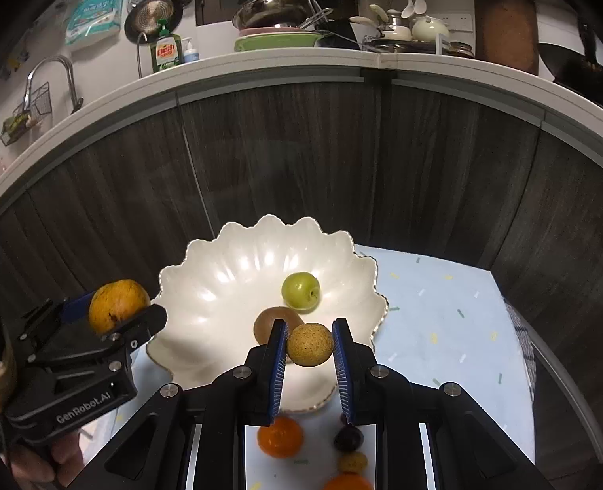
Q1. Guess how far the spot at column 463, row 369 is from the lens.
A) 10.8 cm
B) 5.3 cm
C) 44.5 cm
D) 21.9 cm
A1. D) 21.9 cm

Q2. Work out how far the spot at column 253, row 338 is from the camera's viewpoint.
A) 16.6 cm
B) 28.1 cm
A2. B) 28.1 cm

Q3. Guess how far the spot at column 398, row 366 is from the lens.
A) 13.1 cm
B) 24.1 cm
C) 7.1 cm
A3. B) 24.1 cm

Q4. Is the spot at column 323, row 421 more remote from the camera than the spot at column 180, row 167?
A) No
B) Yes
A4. A) No

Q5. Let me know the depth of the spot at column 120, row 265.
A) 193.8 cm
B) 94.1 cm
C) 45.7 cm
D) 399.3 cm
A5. C) 45.7 cm

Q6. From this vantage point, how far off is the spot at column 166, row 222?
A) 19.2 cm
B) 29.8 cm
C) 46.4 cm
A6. C) 46.4 cm

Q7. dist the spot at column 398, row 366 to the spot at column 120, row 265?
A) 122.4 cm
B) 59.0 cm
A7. B) 59.0 cm

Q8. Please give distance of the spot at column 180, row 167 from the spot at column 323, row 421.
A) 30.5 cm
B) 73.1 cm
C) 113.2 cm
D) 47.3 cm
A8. D) 47.3 cm

